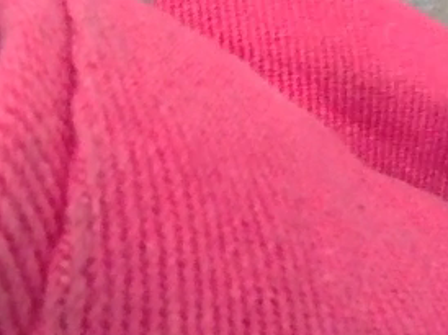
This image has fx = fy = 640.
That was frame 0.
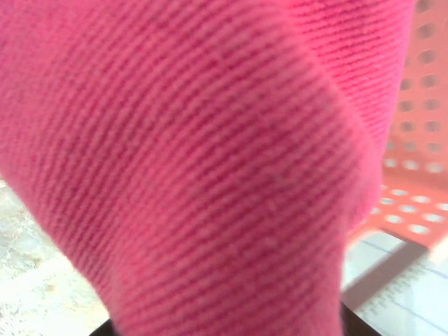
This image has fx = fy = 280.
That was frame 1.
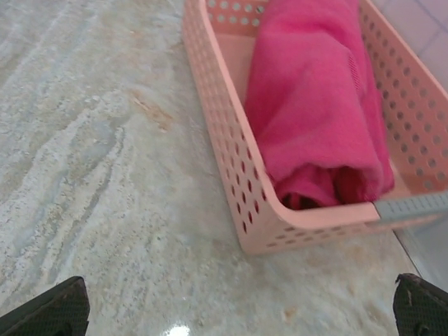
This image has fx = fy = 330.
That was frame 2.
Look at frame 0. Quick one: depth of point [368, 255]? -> 7.0 centimeters
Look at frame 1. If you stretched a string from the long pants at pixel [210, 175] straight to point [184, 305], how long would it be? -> 2.7 centimeters
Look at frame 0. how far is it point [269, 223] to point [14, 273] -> 2.6 centimeters
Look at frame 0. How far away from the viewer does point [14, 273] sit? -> 5.2 centimeters
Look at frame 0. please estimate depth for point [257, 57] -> 10.4 centimeters
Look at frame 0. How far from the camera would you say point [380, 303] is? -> 6.7 centimeters
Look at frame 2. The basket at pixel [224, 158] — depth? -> 24.7 centimeters
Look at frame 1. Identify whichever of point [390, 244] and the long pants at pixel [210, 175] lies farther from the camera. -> point [390, 244]
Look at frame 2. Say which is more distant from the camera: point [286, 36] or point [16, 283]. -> point [286, 36]
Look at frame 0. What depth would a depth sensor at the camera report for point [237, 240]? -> 6.2 centimeters
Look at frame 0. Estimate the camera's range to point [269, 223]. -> 6.5 centimeters
